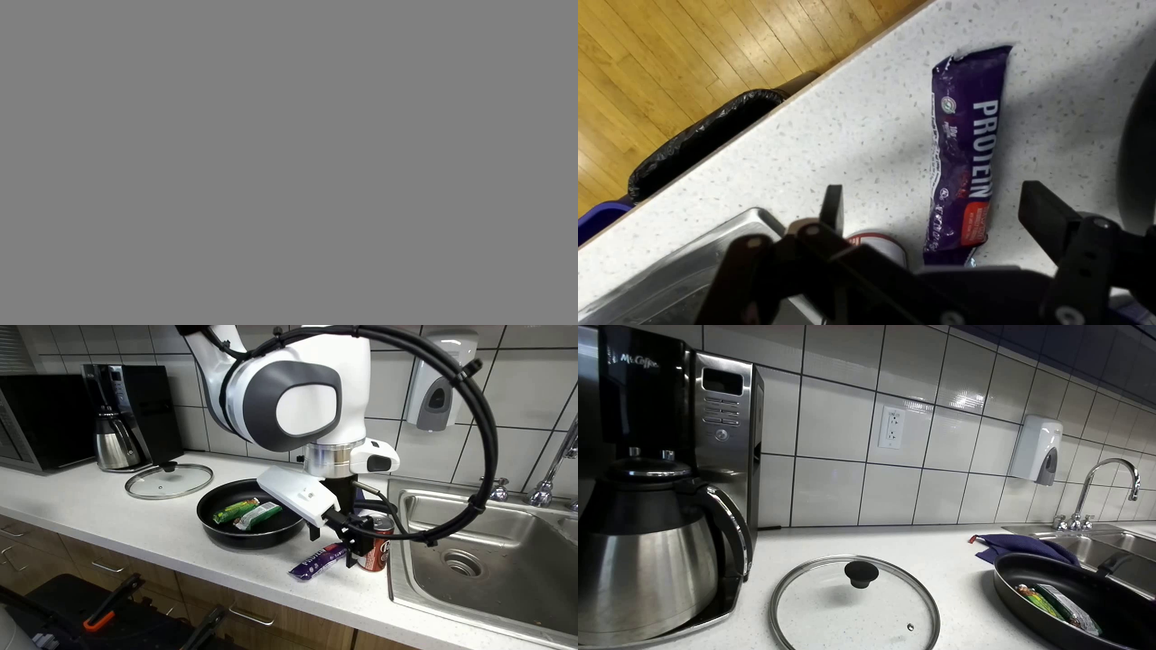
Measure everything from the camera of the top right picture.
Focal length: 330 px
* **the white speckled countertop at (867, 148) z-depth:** 21.0 cm
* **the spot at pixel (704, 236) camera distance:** 23.8 cm
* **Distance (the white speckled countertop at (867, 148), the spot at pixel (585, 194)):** 146.8 cm
